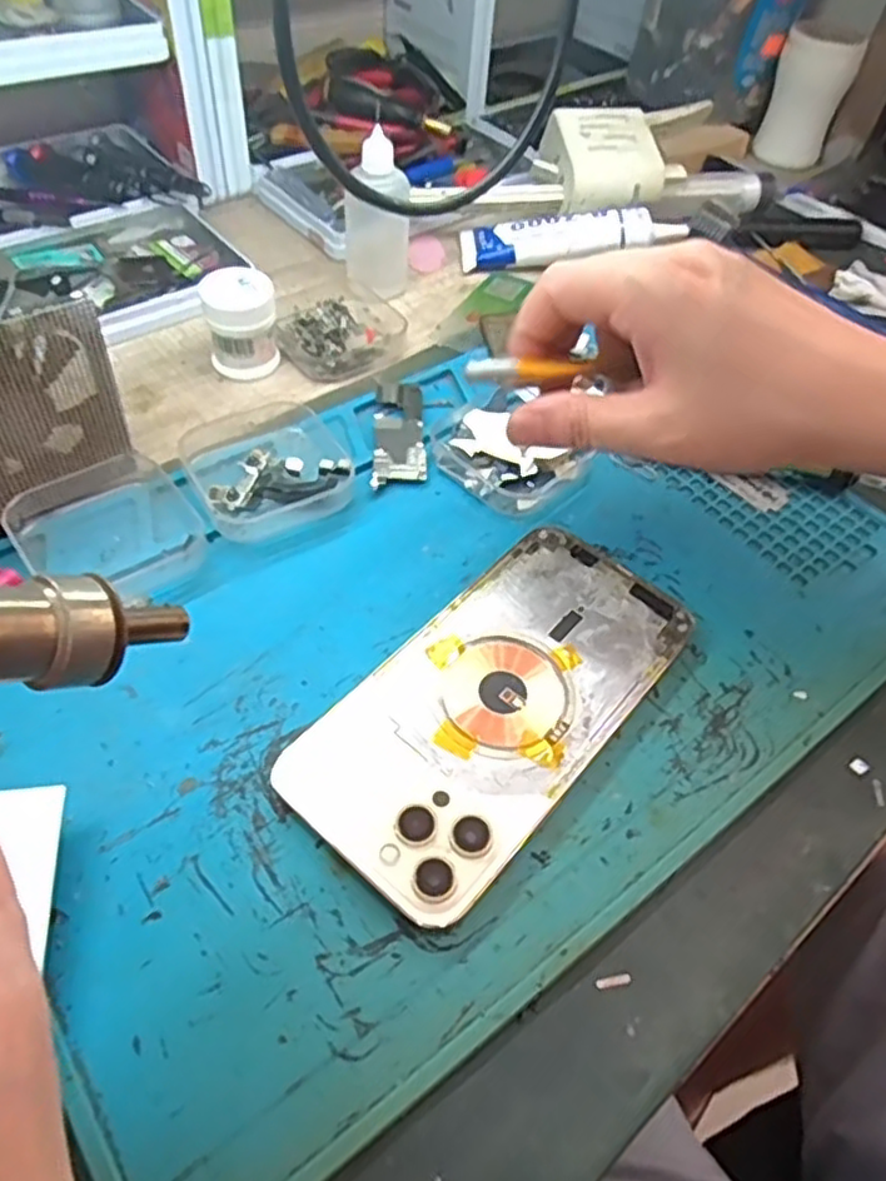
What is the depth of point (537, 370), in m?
0.292
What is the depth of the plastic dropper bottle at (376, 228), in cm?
42.6
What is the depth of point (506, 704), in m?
0.275
